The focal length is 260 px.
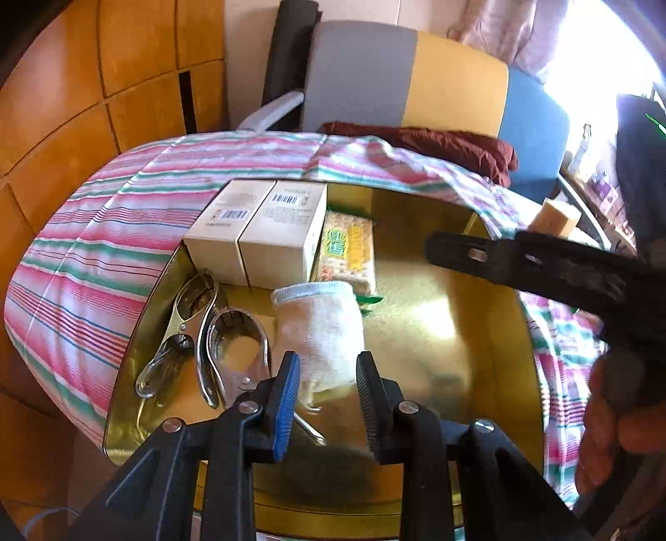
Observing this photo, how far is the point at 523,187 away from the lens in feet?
2.546

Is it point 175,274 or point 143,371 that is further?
point 175,274

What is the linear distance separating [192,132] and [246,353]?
3.685 ft

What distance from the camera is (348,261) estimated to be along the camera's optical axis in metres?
0.216

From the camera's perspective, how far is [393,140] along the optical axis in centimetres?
60.2

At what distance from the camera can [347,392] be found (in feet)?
0.556

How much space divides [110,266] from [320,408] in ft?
0.918

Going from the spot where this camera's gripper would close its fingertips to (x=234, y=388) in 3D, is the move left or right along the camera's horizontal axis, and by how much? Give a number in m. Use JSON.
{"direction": "left", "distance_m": 0.057}

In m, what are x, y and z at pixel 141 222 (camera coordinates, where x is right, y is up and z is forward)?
(-0.246, 0.092, 0.266)

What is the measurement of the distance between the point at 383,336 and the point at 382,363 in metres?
0.023

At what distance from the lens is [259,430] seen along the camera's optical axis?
7.2 cm

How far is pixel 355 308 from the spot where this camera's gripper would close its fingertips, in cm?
5.5

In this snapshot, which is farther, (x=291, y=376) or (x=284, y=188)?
(x=284, y=188)

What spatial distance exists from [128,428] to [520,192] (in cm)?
127.9

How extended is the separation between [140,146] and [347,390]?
0.698 metres

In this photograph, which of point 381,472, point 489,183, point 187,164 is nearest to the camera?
point 381,472

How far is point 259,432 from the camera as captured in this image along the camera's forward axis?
2.81 inches

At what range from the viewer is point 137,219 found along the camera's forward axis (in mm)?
271

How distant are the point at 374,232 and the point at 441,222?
77mm

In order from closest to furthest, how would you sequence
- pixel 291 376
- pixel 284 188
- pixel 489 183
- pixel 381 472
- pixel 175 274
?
pixel 291 376 < pixel 381 472 < pixel 175 274 < pixel 284 188 < pixel 489 183

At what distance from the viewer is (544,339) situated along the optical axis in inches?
7.28

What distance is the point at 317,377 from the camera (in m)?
0.141

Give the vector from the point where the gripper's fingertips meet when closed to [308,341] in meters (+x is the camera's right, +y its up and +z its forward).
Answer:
(-0.011, 0.006, 0.016)

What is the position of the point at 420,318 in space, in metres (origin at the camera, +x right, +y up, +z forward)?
(0.082, -0.023, 0.212)

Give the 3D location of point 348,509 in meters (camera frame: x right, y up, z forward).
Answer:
(0.014, -0.142, 0.122)

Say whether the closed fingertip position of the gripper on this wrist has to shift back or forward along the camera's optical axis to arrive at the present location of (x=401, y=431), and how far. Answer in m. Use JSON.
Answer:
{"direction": "back", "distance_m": 0.060}

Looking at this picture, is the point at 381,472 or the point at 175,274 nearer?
the point at 381,472
